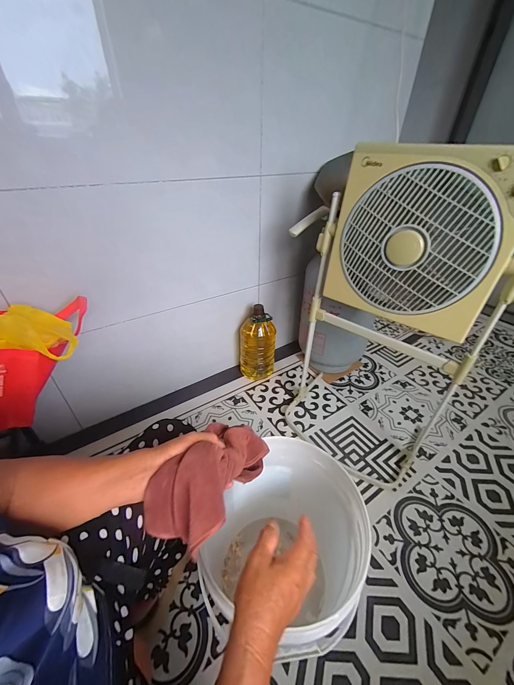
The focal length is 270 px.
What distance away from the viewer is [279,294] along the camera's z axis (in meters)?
1.230

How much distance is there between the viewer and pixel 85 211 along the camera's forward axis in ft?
2.416

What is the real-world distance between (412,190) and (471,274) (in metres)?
0.218

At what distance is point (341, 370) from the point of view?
1.285 meters

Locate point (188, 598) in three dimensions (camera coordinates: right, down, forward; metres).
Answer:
(-0.164, 0.617, 0.658)

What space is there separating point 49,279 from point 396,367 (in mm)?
1409

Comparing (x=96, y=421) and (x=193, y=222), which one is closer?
(x=193, y=222)

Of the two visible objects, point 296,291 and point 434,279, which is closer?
point 434,279

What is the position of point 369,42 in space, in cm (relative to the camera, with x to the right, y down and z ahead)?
(33.5, -89.2, 81.3)

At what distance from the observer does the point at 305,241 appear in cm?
116.4

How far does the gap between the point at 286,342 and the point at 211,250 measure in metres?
0.619

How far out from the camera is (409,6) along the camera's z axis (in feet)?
2.602

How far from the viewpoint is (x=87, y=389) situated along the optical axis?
0.983 metres

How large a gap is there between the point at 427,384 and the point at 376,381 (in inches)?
9.07

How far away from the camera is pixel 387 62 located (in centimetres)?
85.6

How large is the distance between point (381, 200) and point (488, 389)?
3.572 feet

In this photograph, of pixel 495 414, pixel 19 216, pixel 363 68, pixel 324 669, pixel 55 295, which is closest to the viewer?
pixel 324 669

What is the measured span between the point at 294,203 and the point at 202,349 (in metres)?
0.711

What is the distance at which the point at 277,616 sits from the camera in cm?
27.9

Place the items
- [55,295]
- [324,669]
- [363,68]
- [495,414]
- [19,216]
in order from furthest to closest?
1. [495,414]
2. [363,68]
3. [55,295]
4. [19,216]
5. [324,669]

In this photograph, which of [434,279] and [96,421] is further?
[96,421]

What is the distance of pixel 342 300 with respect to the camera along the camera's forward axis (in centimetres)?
80.4

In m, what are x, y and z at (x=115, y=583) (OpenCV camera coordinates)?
(-0.209, 0.358, 0.405)
